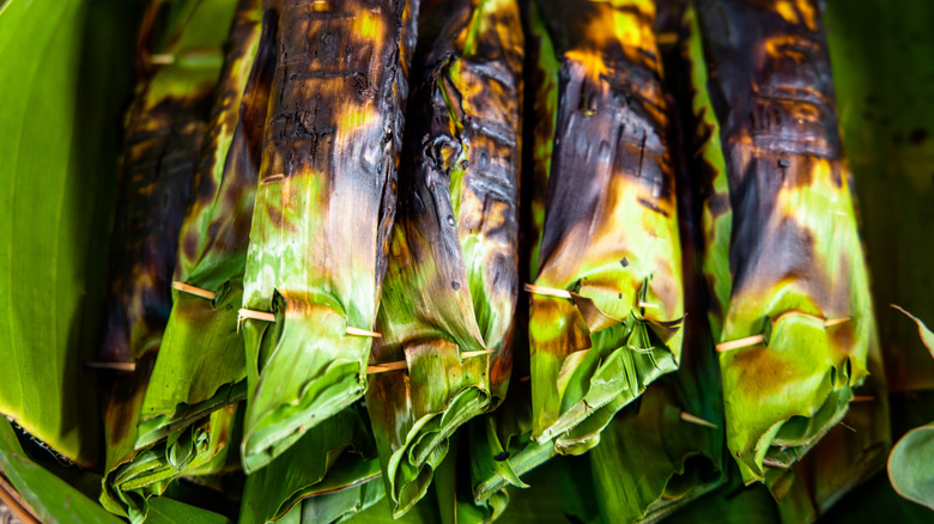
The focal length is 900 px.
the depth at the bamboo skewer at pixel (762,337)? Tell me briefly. Estimated at 248 millimetres.
